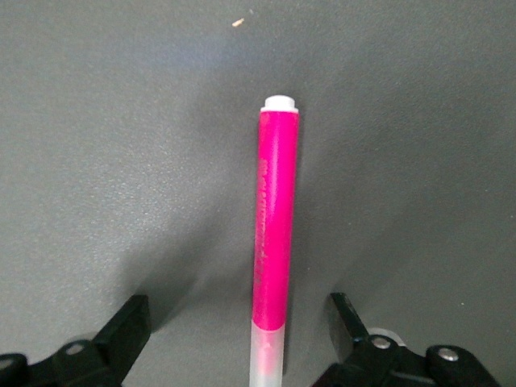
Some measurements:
fingers to the pink marker @ <274, 226> how far Approx. 2.5in.
